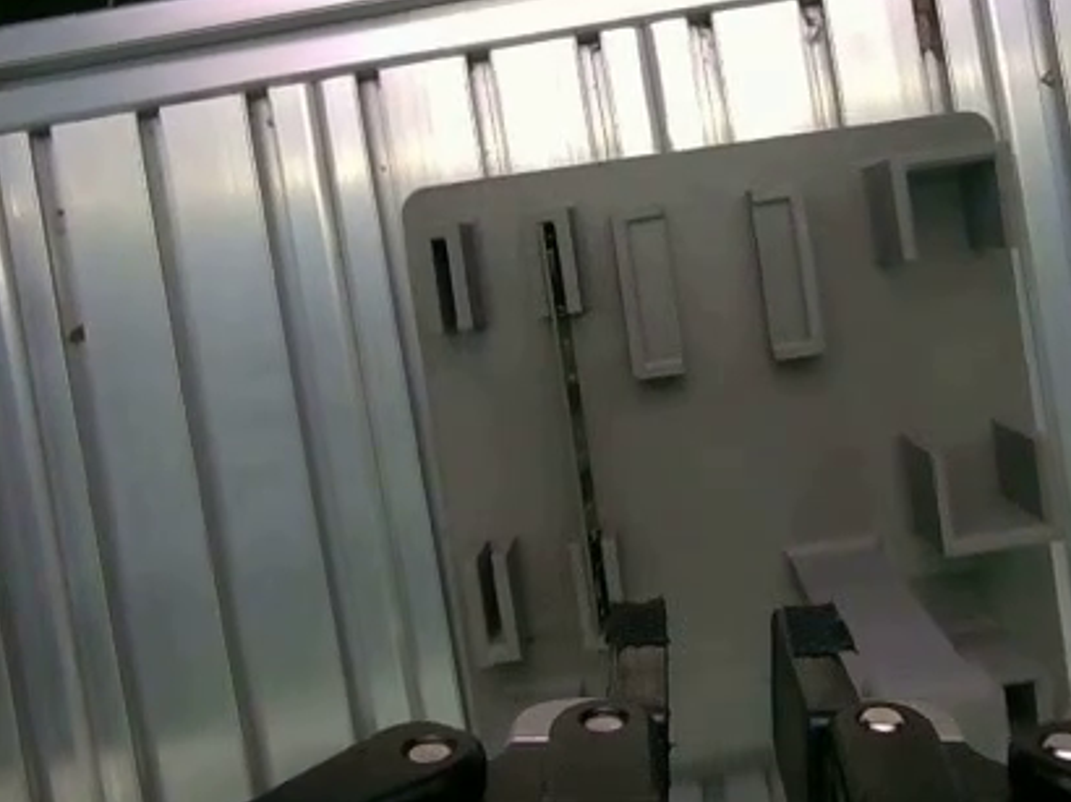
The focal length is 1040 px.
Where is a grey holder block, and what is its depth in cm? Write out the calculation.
Position in the image: (784, 257)
Endpoints: (774, 190), (800, 358)
Size in pixels = √((800 - 774)² + (358 - 190)²) = 170 px
True size ≈ 5.7 cm
Distance = focal length × true size / size in pixels = 1040 × 5.7 / 170 = 34.9 cm
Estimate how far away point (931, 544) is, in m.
0.356
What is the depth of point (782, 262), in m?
0.348
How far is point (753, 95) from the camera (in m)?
0.365
